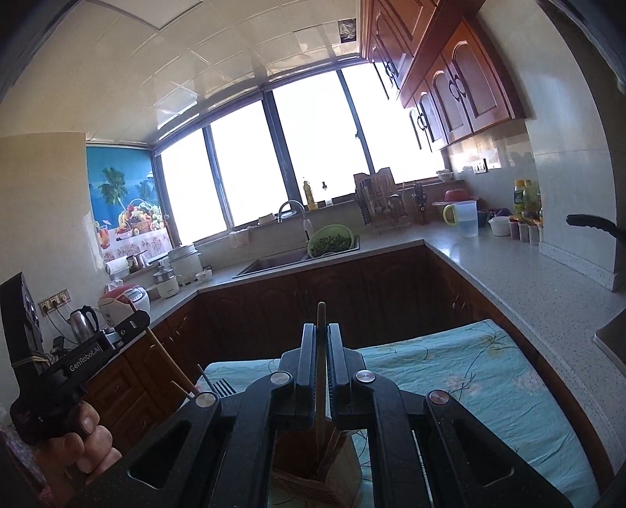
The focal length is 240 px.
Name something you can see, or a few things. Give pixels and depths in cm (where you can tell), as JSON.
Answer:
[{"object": "single wooden utensil holder", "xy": [313, 473]}, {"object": "cloth-covered counter", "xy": [469, 375], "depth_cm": 31.0}]

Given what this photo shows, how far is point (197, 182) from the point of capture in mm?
1759

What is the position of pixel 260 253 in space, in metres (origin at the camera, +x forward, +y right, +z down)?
(1.795, -0.437, -0.104)

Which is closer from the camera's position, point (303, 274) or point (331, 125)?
point (303, 274)

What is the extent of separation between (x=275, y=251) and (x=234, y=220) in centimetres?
45.7

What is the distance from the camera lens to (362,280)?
1204 mm

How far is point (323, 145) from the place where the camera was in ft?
5.456

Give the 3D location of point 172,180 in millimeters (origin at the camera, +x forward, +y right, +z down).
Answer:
(1749, -1289, -773)

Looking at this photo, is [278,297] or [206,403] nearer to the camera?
[206,403]

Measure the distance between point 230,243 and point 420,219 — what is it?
140.4 cm

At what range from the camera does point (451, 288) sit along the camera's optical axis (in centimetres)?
78.2

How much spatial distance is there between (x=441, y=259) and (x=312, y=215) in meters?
1.036

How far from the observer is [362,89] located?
1.488 m

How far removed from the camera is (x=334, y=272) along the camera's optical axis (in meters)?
1.214

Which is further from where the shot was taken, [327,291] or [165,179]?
[165,179]

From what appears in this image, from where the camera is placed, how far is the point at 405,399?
0.069 m

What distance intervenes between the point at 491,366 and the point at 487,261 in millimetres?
417

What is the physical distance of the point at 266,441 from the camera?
5.2 centimetres
